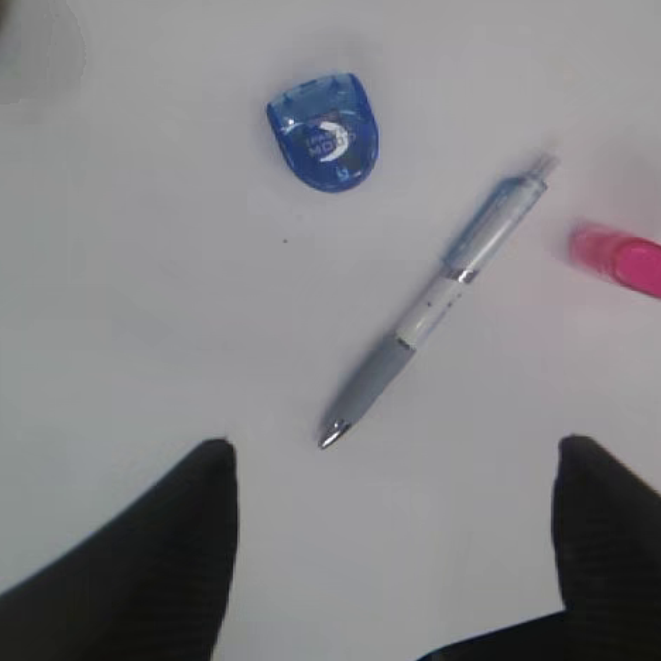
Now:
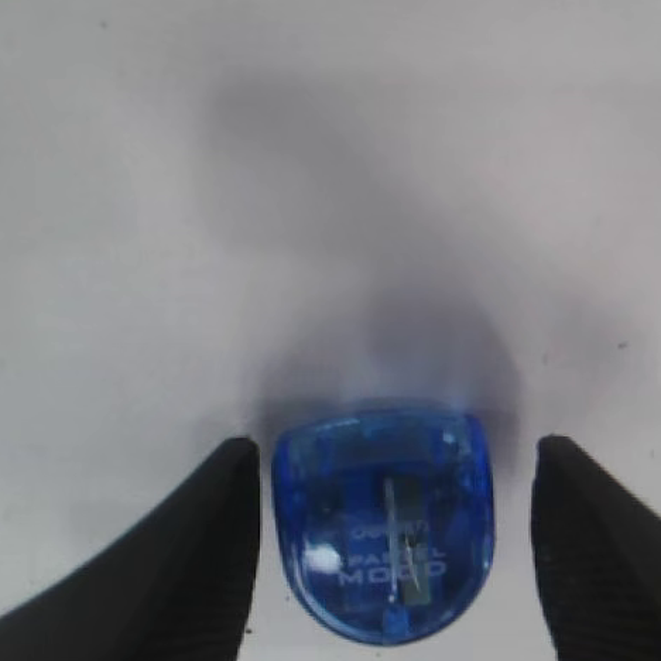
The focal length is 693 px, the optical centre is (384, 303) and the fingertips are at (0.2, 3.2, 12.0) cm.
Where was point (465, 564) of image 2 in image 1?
[365, 137]
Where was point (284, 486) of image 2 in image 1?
[275, 122]
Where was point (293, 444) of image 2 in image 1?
[273, 104]
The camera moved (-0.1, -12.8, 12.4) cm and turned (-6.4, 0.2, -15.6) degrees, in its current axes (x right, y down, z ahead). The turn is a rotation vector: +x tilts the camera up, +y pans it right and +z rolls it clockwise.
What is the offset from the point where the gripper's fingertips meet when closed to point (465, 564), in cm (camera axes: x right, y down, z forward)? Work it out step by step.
In image 1: (365, 137)
Lens distortion: small
Corrected for the turn = (365, 137) rotated by (6.4, -0.2, 15.6) degrees = (420, 54)
Shift in y = 54 - 564 = -510 px
Pixels from centre = 54 - 303 = -249 px
Depth = (focal length * move down - pixels from centre * move ahead) / shift = (693 * (-12.8) - (-249) * 12.4) / (-510) = (-8870.4 - (-3087.6)) / (-510) = -5782.8 / (-510) = 11.3 cm
Right of the camera = (x - centre x) * depth / focal length = (465 - 384) * 11.3 / 693 = 1.3 cm
Down from the camera = (y - centre y) * depth / focal length = (564 - 303) * 11.3 / 693 = 4.3 cm
Offset = (right, down, depth) - fingertips = (1.3, 4.3, 11.3) - (0.2, 3.2, 12.0) = (1.1, 1.1, -0.7) cm
Would closing now pinch that exact spot? yes
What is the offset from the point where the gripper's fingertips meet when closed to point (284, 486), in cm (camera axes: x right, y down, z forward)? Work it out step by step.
In image 1: (275, 122)
Lens distortion: small
Corrected for the turn = (275, 122) rotated by (6.4, -0.2, 15.6) degrees = (334, 13)
Shift in y = 13 - 486 = -473 px
Pixels from centre = 13 - 303 = -290 px
Depth = (focal length * move down - pixels from centre * move ahead) / shift = (693 * (-12.8) - (-290) * 12.4) / (-473) = (-8870.4 - (-3596)) / (-473) = -5274.4 / (-473) = 11.2 cm
Right of the camera = (x - centre x) * depth / focal length = (284 - 384) * 11.2 / 693 = -1.6 cm
Down from the camera = (y - centre y) * depth / focal length = (486 - 303) * 11.2 / 693 = 3.0 cm
Offset = (right, down, depth) - fingertips = (-1.6, 3.0, 11.2) - (0.2, 3.2, 12.0) = (-1.8, -0.2, -0.8) cm
Would closing now pinch that exact spot? yes
